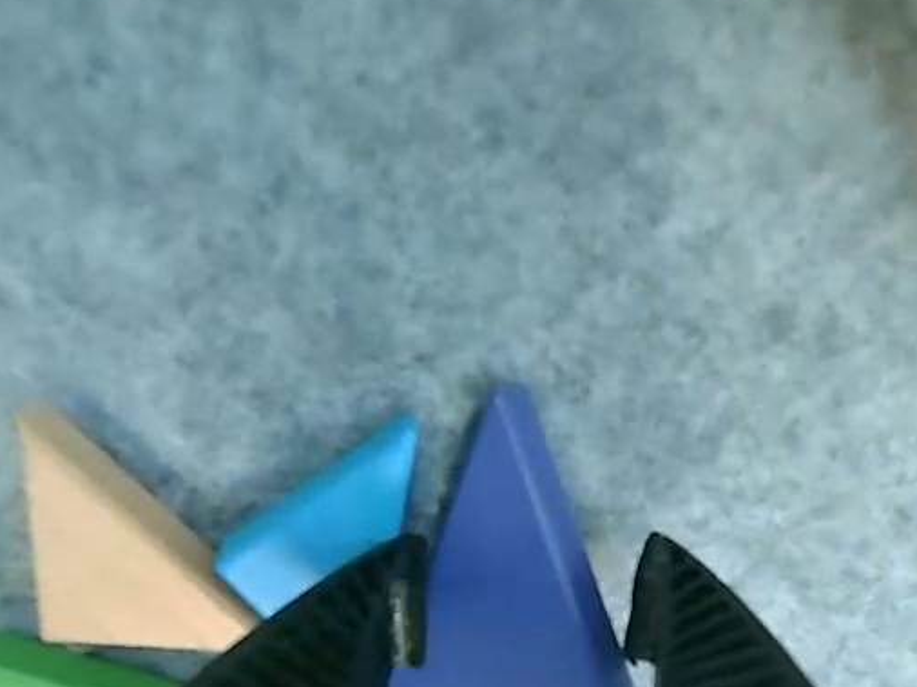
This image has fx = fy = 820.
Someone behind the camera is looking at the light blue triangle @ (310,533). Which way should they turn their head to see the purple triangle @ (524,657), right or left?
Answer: right
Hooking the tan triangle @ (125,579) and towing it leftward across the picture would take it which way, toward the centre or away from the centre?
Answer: away from the centre
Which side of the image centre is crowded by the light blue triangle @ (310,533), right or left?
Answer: left
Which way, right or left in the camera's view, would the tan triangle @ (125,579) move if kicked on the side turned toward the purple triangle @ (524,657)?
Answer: left
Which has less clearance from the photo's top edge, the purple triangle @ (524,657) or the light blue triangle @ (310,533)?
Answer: the light blue triangle
